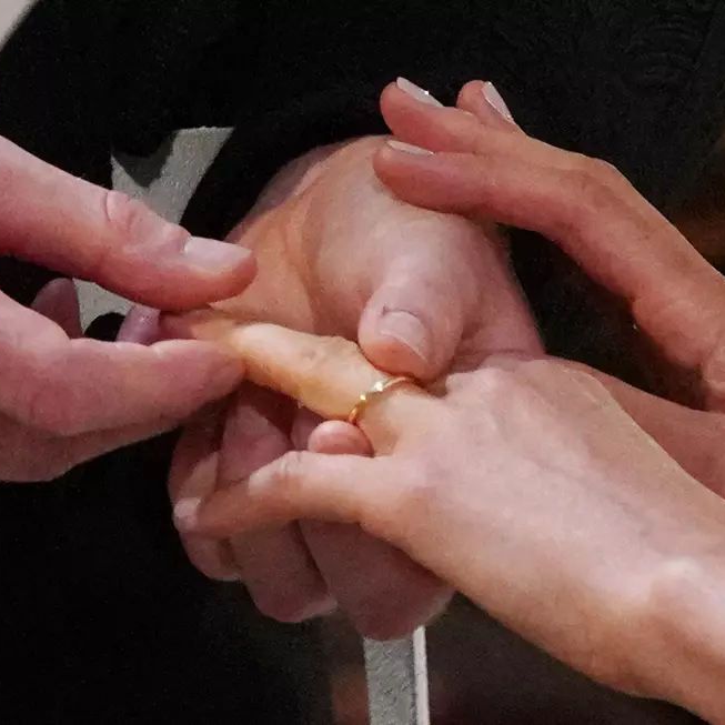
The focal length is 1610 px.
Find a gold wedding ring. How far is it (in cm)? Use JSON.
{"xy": [375, 395], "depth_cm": 40.2}
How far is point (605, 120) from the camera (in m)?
0.50
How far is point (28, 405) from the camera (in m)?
0.38
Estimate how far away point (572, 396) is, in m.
0.40
